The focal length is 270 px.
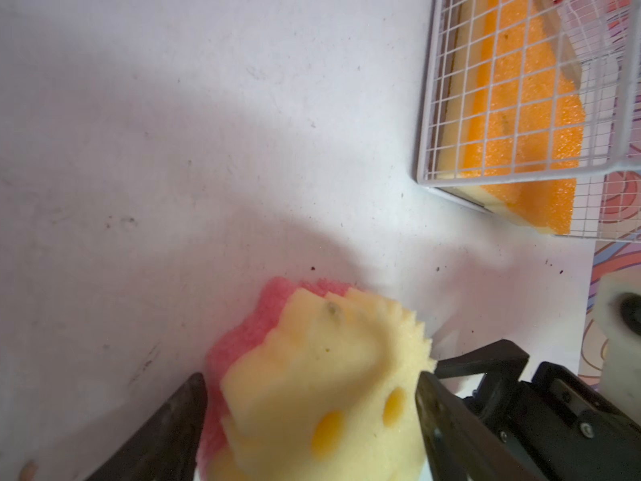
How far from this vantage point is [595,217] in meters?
0.524

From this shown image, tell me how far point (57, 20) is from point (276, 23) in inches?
2.63

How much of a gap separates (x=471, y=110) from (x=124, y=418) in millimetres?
192

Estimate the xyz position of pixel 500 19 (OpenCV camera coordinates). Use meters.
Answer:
(0.092, -0.106, 0.140)

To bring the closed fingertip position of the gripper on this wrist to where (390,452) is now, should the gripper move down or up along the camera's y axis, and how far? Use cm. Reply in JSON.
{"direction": "down", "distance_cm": 3.1}

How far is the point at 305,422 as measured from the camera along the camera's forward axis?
8.5cm

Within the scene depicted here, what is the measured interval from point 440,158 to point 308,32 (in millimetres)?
91

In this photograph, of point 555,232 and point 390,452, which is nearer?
point 390,452

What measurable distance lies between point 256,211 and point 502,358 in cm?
18.3

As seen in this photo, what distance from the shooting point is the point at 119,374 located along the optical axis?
0.083 metres

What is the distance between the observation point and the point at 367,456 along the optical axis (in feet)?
0.338

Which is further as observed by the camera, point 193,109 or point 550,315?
point 550,315

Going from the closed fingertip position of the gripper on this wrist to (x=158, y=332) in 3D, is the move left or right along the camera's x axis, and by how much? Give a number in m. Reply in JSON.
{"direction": "left", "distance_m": 0.050}

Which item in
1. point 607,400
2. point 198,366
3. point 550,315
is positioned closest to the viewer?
point 198,366

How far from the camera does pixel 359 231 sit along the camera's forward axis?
139 mm

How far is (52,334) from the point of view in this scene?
0.238ft

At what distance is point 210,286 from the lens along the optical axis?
0.321 feet

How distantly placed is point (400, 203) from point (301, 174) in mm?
70

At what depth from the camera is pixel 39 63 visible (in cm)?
6.5

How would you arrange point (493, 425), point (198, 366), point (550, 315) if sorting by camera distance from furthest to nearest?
point (550, 315) → point (493, 425) → point (198, 366)

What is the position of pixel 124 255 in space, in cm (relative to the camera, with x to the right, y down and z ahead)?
(-6.0, 0.4, 8.1)

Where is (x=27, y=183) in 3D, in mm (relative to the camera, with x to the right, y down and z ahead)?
(-76, -14, 66)

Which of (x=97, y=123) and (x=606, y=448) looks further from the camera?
(x=606, y=448)

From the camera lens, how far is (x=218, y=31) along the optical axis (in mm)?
89

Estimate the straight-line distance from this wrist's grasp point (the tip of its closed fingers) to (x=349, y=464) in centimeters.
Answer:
2.9

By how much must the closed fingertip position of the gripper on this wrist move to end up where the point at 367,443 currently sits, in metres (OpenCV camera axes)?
(0.022, 0.021, 0.007)

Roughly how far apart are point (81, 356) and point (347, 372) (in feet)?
0.266
